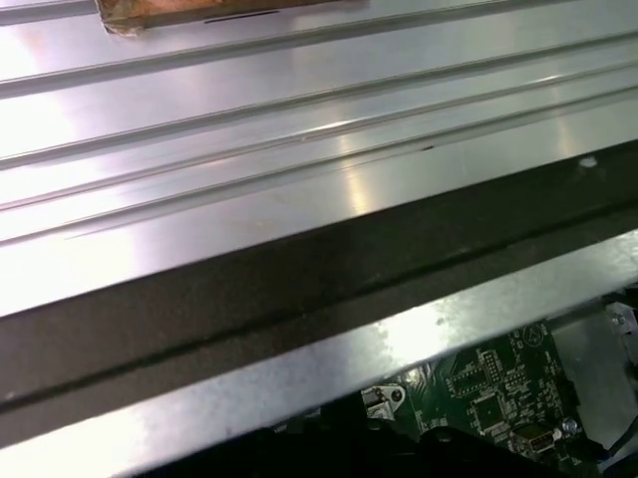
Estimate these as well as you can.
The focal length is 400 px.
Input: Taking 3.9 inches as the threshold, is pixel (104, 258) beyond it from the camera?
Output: yes
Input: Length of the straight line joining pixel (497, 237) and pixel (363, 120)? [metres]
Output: I'd say 0.204 metres.
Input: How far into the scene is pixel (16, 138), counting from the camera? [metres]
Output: Somewhere near 0.198 metres.
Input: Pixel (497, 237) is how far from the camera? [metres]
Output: I'd say 0.048 metres.
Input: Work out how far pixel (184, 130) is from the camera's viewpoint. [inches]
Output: It's about 8.5 inches away.
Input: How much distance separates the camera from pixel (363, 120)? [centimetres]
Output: About 23.8 centimetres from the camera.
